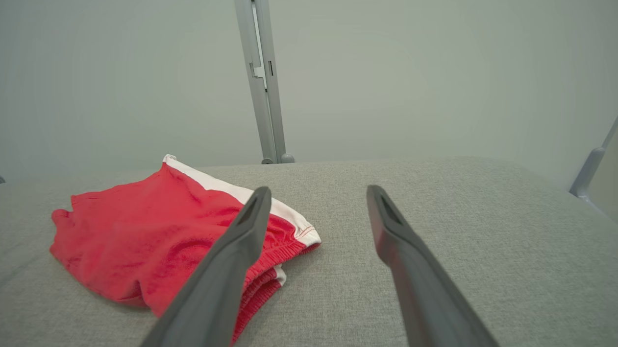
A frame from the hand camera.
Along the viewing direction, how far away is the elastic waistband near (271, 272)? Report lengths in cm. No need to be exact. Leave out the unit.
19

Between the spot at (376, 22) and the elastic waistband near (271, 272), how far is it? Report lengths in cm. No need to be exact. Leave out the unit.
60

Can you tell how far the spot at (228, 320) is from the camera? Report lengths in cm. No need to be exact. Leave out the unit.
7

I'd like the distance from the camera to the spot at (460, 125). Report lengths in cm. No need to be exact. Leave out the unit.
67

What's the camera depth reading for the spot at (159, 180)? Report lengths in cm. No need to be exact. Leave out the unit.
34

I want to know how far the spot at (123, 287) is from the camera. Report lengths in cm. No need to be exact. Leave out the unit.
18

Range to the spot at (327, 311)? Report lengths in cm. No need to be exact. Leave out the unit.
18

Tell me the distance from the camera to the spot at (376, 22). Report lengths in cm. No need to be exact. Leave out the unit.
56

